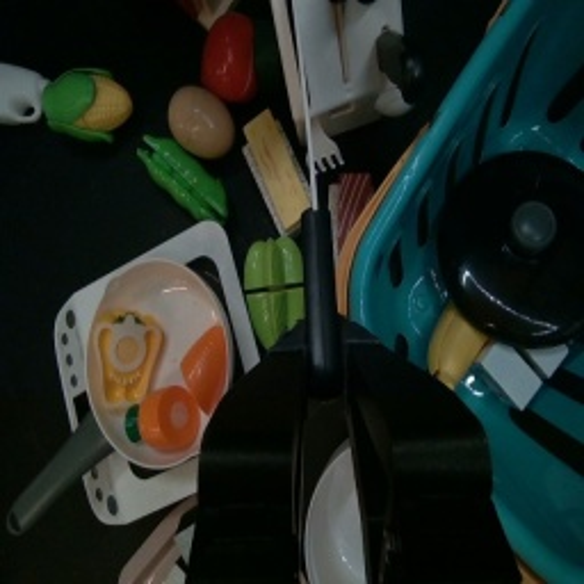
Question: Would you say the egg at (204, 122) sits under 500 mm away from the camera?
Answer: yes

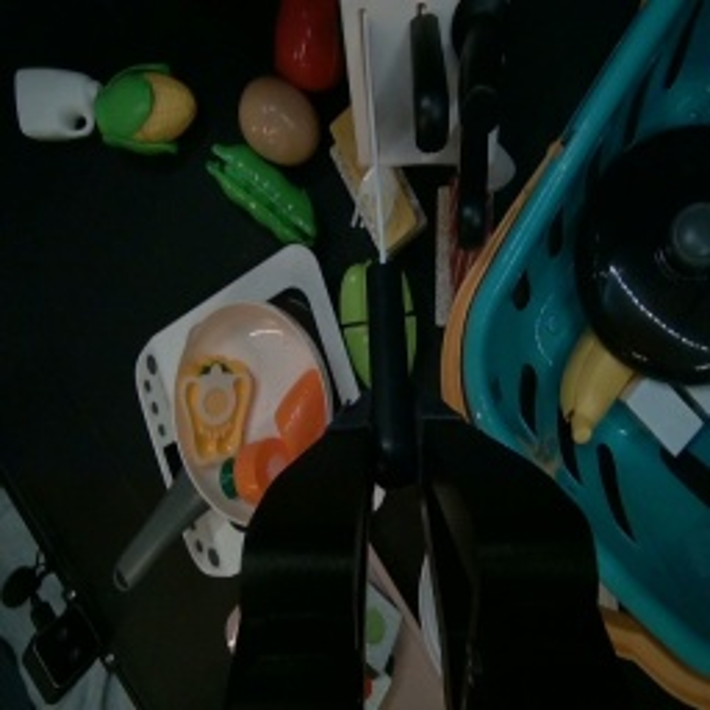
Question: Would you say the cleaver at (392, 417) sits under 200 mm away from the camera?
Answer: yes

